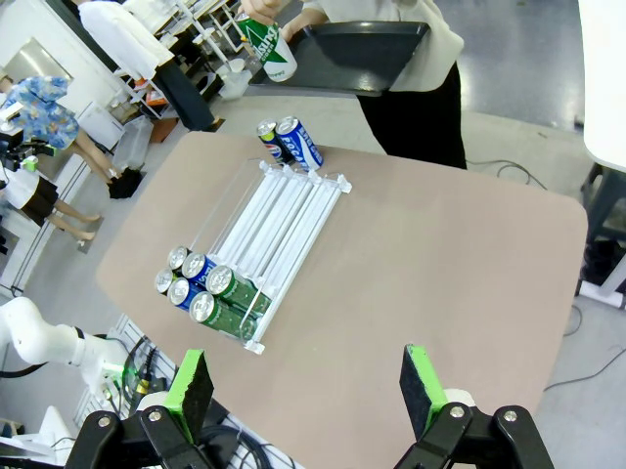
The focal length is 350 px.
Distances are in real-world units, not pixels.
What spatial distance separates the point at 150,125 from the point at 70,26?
1.706 meters

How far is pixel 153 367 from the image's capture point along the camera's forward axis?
0.916 metres

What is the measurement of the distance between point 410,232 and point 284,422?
39.9 centimetres

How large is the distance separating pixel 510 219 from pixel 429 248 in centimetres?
15.3

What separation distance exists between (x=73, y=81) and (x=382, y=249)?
13.640 ft

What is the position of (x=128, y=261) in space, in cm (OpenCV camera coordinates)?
(-54.6, 5.2, 95.2)

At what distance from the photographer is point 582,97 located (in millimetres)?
1521

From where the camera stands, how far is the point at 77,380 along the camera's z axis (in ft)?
7.246

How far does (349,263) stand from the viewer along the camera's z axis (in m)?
0.644

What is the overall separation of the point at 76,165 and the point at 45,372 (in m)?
2.487

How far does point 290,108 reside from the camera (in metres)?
2.461

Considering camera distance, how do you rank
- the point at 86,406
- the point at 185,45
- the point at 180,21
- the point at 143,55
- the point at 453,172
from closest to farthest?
the point at 453,172 < the point at 86,406 < the point at 143,55 < the point at 180,21 < the point at 185,45

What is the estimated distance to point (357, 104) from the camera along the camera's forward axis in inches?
86.20

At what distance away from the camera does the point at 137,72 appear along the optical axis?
2012 mm

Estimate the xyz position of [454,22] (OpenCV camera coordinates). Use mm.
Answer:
(1091, -1722, 2250)

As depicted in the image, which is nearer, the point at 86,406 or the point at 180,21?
the point at 86,406

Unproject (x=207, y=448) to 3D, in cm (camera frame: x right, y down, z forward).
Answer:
(-25.2, 48.6, 72.1)

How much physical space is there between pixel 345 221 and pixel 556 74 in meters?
2.001

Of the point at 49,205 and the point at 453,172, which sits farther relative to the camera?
the point at 49,205

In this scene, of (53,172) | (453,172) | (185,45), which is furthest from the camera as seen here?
(53,172)

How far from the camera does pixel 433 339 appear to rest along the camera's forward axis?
51.8 cm

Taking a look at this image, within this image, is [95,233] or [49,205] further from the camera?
[95,233]

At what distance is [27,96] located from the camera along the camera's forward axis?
194.8 cm
